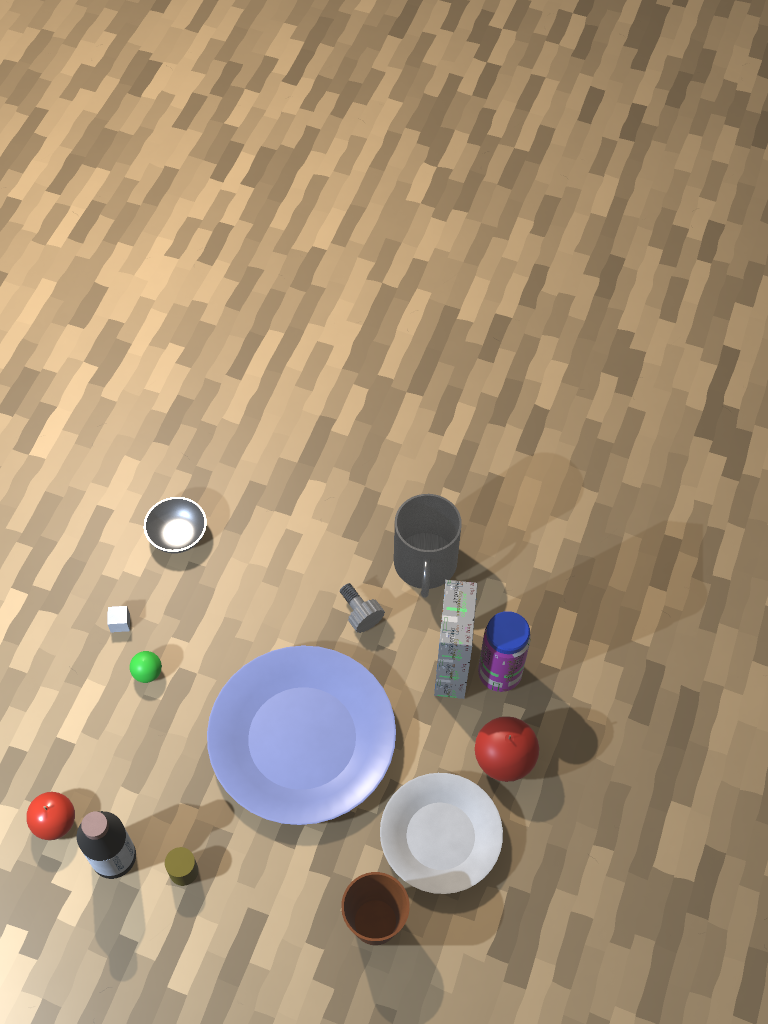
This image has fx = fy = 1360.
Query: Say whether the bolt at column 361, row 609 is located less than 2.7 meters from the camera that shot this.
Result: Yep
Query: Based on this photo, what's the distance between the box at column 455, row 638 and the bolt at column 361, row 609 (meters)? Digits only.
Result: 0.20
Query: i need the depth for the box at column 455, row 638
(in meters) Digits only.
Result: 1.69
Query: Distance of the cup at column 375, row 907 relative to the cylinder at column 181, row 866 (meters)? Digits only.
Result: 0.25
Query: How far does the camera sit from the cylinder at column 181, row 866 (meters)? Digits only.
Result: 1.68
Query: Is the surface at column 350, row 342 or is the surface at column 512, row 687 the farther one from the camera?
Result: surface at column 350, row 342
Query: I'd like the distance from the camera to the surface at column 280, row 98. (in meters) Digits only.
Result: 2.39
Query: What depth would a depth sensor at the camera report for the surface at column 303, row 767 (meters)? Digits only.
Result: 1.78
